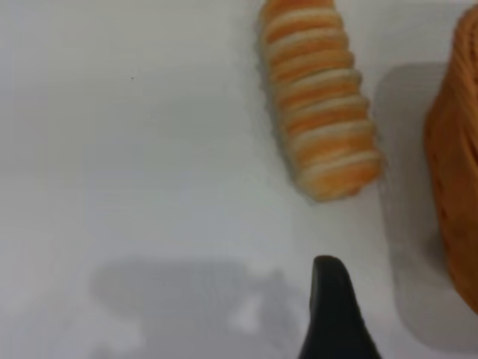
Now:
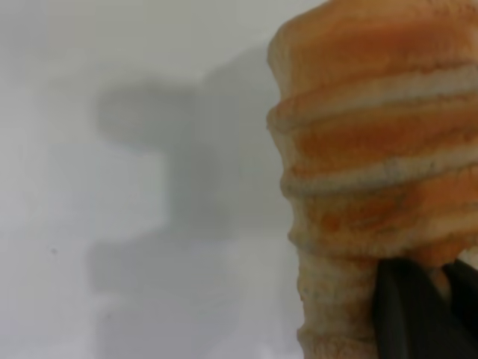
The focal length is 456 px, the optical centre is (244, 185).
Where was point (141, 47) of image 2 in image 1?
out of view
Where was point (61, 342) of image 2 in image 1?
[142, 147]
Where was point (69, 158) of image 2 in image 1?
[159, 28]
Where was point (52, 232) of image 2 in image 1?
[143, 73]
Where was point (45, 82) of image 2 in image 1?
out of view
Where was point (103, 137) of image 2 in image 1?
[182, 18]
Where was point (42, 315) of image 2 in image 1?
[130, 127]
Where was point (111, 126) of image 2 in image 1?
[188, 12]
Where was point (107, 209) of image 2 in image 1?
[181, 63]
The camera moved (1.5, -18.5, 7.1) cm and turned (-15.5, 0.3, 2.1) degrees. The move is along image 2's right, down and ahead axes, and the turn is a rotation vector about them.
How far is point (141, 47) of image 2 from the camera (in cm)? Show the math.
Same point in image 1: out of view, so can't triangulate
Depth: about 22.4 cm
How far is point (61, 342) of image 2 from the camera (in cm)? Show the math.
Same point in image 1: (142, 147)
Lens distortion: small
Corrected for the turn = (142, 147) rotated by (15.5, -0.3, -2.1) degrees = (129, 21)
Shift in y = 21 - 342 = -321 px
Pixels from centre = 21 - 185 = -164 px
Depth = (focal length * move down - pixels from centre * move ahead) / shift = (456 * (-18.5) - (-164) * 7.1) / (-321) = (-8436 - (-1164.4)) / (-321) = -7271.6 / (-321) = 22.7 cm
